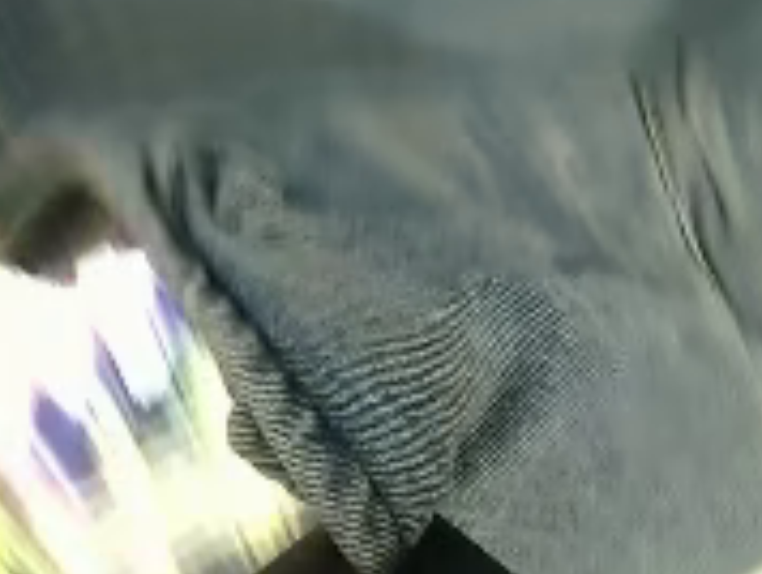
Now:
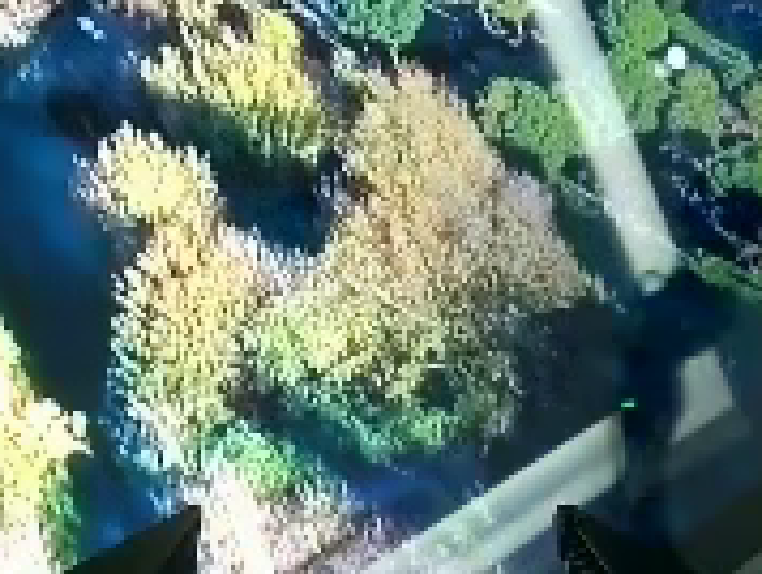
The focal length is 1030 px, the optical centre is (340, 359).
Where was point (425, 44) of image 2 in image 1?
out of view
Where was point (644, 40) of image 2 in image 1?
out of view
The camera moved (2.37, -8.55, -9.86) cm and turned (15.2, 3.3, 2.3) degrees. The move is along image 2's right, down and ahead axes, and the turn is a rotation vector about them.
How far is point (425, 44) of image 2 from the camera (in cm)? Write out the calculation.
Same point in image 1: out of view, so can't triangulate
Depth by eye ≈ 42.5 cm
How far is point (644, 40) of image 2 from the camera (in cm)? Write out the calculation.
Same point in image 1: out of view, so can't triangulate
Depth by eye ≈ 47.7 cm
